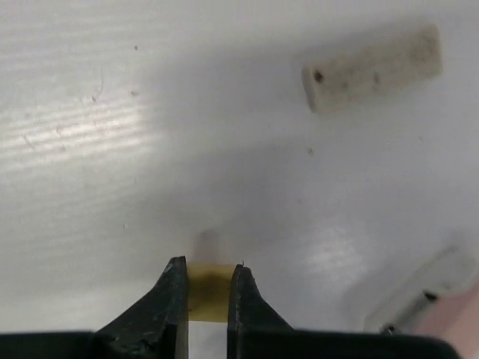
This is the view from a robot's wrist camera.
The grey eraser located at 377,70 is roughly 1.8 cm across.
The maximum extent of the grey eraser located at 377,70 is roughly 5.6 cm.
